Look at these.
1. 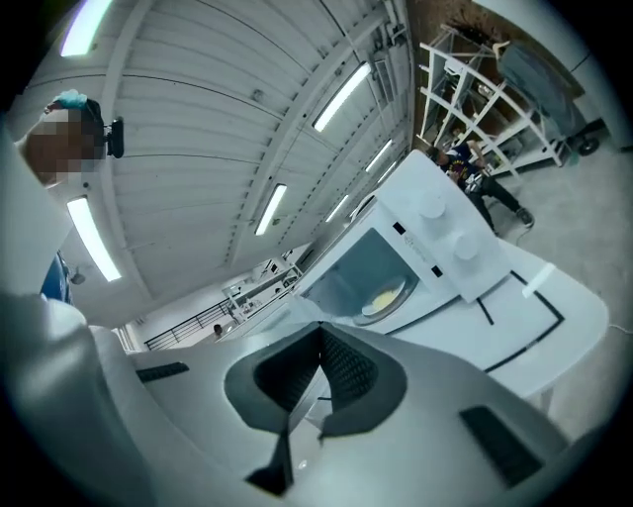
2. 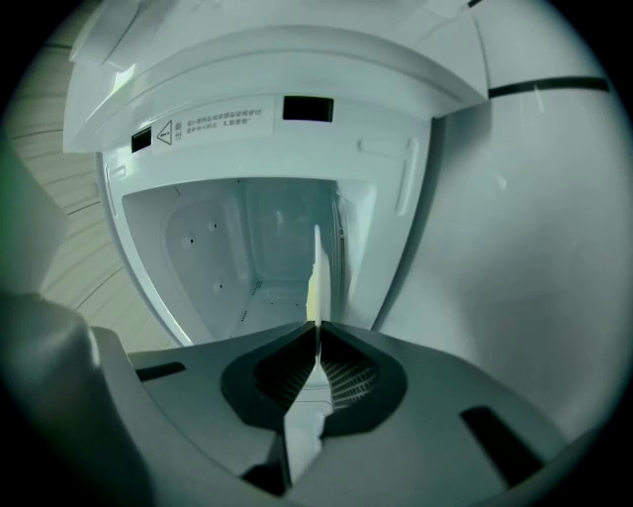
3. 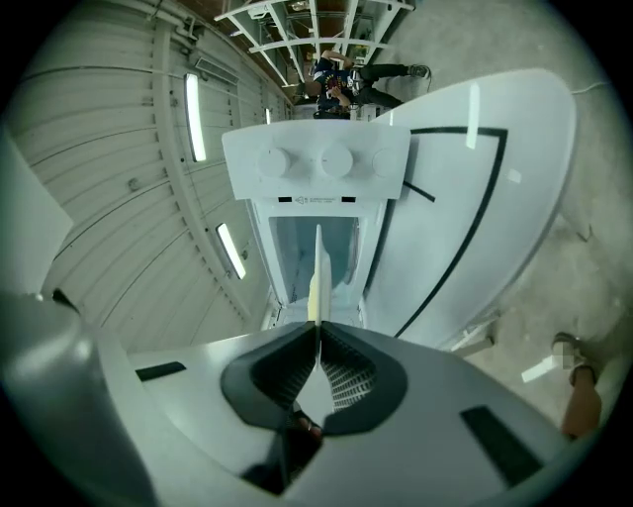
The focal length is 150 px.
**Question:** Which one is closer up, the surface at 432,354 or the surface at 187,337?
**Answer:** surface at 432,354

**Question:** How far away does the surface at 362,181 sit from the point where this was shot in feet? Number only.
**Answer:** 0.6

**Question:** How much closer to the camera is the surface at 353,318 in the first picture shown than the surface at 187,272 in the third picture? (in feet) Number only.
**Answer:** 4.5

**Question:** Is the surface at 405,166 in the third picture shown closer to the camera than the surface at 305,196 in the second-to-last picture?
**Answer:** Yep.

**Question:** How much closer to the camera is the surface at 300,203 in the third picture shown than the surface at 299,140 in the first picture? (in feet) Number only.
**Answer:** 6.1

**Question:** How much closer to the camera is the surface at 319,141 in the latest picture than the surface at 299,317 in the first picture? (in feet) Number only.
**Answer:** 0.7

